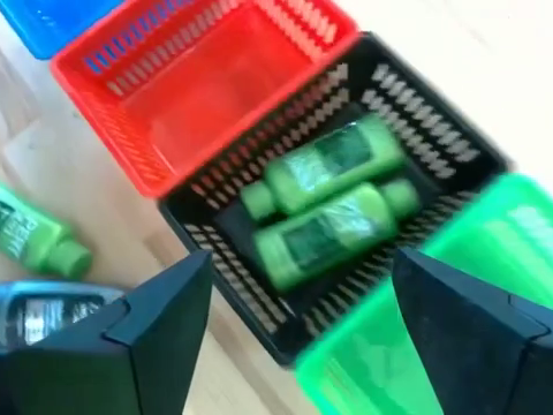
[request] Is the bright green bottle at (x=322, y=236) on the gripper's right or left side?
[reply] right
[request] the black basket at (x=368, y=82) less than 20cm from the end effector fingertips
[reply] Yes.
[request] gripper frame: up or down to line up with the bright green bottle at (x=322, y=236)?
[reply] down
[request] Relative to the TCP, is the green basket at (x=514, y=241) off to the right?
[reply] Yes.
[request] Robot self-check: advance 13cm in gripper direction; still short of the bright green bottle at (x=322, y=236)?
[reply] No.
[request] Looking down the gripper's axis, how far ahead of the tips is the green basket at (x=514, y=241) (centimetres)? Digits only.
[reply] 9.7
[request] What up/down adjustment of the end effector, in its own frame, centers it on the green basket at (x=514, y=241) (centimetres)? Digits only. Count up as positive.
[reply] -3.8
